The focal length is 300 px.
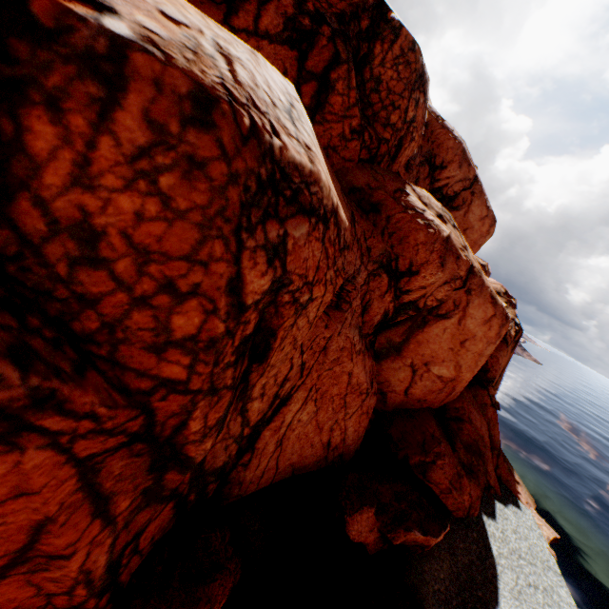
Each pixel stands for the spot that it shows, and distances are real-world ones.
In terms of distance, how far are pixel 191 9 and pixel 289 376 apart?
9.28m

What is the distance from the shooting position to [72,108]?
3814 millimetres

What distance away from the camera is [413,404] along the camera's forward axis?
21.4 meters

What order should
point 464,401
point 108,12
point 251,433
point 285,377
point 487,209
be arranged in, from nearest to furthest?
point 108,12 < point 285,377 < point 251,433 < point 464,401 < point 487,209

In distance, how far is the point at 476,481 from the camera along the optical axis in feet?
63.3

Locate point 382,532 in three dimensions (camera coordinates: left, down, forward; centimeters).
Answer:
(-307, 902, 1205)

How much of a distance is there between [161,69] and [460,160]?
97.2 ft

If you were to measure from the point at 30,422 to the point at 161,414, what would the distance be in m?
1.71

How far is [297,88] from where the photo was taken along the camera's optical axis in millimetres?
12664

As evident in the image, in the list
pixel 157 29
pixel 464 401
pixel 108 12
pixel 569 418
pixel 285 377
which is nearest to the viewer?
pixel 108 12

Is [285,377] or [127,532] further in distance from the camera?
[285,377]

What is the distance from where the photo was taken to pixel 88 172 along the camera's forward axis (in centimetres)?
404

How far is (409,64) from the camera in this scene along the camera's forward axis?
1488 centimetres

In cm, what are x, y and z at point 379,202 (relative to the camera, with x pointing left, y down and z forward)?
(-378, -517, 1539)

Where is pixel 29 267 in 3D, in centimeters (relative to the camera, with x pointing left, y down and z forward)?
(386, -51, 428)

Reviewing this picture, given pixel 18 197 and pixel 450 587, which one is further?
pixel 450 587

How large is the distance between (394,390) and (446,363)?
13.1 feet

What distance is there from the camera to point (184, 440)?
6020mm

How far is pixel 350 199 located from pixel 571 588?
95.9 ft

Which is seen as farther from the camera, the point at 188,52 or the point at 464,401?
the point at 464,401

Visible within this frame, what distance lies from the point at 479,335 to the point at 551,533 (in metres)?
18.2

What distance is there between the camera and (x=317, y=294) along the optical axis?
793 centimetres

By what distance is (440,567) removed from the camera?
46.4ft
